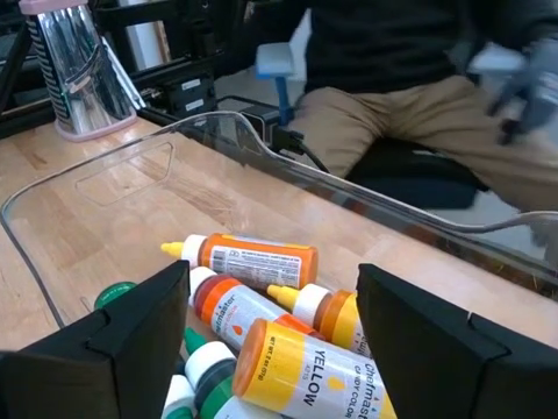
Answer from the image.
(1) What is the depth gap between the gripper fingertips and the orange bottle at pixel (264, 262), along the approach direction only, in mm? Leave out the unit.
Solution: 140
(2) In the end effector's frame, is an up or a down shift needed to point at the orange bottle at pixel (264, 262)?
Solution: down
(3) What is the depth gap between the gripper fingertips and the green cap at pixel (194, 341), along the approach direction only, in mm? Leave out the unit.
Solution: 99
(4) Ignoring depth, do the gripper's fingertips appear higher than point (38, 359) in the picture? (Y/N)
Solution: Y
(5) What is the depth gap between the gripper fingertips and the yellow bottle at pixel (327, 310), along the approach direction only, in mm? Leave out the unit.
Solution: 96
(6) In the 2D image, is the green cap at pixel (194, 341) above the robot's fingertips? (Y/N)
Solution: N
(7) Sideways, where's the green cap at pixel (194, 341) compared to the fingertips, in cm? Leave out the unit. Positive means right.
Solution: -3.7
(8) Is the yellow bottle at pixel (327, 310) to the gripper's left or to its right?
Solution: right
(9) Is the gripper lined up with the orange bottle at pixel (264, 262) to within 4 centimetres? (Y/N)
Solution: N
